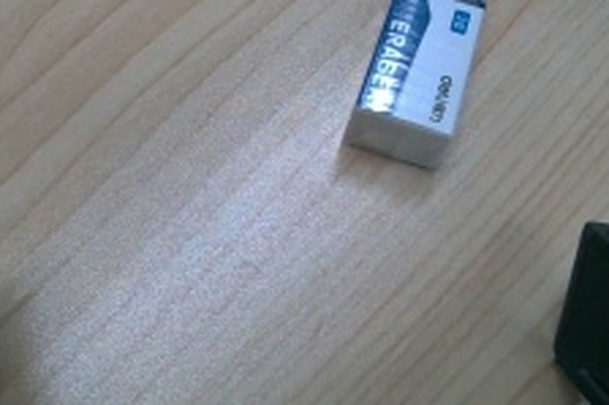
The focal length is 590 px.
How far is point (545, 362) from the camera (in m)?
0.096
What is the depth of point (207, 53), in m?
0.120
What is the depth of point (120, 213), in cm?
10.6
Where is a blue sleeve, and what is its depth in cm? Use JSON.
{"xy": [417, 55], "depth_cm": 10.6}
